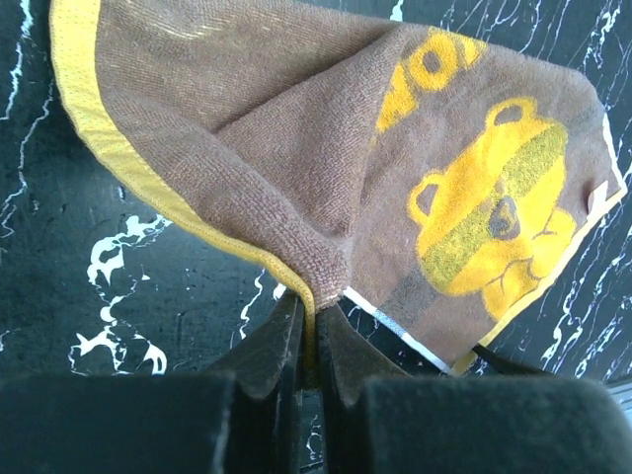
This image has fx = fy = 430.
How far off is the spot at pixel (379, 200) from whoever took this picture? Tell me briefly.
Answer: Maybe 26.8 cm.
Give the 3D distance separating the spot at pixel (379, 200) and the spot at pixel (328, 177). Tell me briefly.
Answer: My estimate is 8.6 cm.
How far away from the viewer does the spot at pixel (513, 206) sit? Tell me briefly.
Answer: Somewhere near 31.3 cm.
